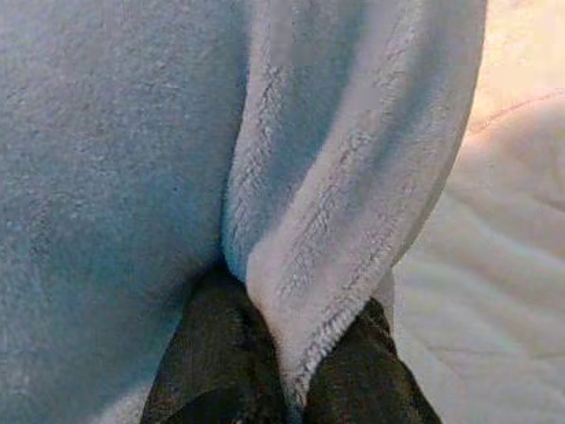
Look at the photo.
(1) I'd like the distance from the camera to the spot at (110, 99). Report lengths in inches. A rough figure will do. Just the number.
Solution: 3
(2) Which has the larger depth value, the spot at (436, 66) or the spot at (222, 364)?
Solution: spot at (436, 66)
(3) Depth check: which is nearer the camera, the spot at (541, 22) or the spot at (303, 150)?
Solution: spot at (303, 150)
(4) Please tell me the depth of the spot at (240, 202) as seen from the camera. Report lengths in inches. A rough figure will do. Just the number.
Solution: 3
